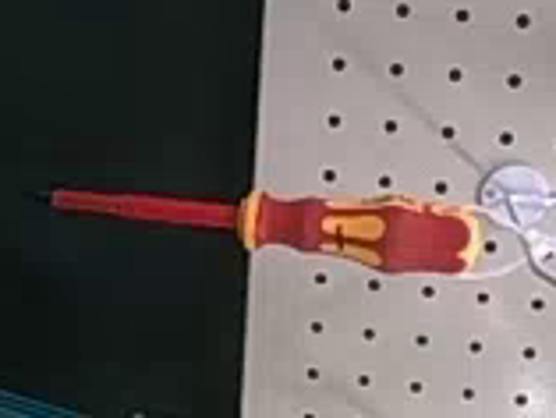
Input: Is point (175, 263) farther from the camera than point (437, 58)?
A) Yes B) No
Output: A)
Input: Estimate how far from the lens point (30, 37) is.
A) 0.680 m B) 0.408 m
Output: B)
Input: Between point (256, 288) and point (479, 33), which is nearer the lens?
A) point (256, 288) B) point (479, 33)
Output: B)
